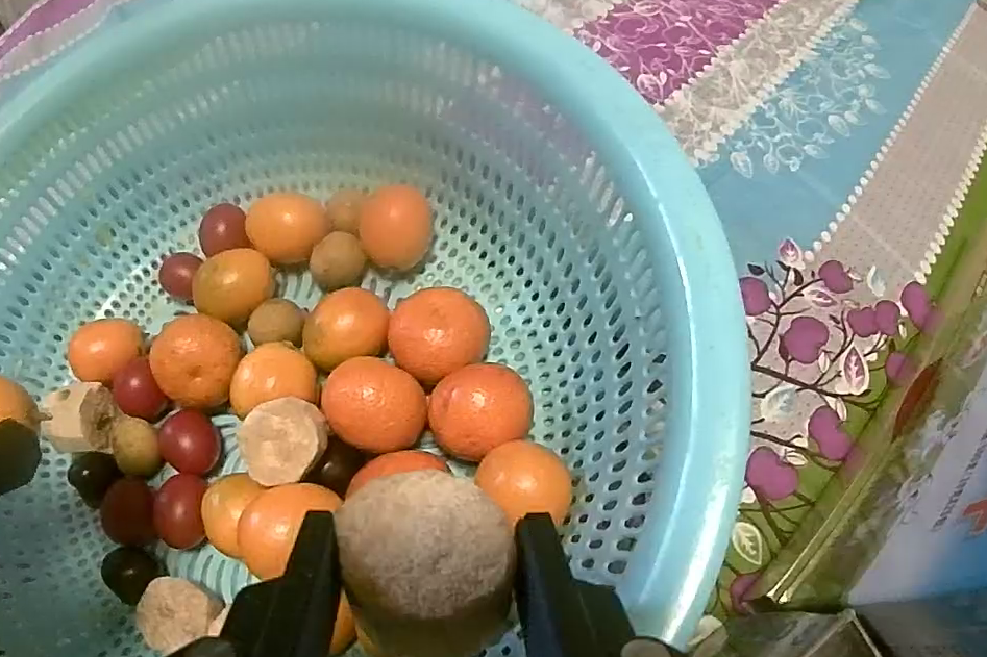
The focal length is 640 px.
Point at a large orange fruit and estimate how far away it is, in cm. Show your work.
Pixel: (373, 403)
Edge pixels: (325, 382), (422, 430)
Apparent span = √((422 - 325)² + (430 - 382)²) = 108 px
Actual span ≈ 4.3 cm
Distance from the camera = focal length · actual span / apparent span = 640 · 4.3 / 108 = 25.5 cm
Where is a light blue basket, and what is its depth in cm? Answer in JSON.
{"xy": [575, 220], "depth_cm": 22.2}
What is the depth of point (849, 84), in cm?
29.5
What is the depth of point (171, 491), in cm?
26.1
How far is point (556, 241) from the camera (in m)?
0.241
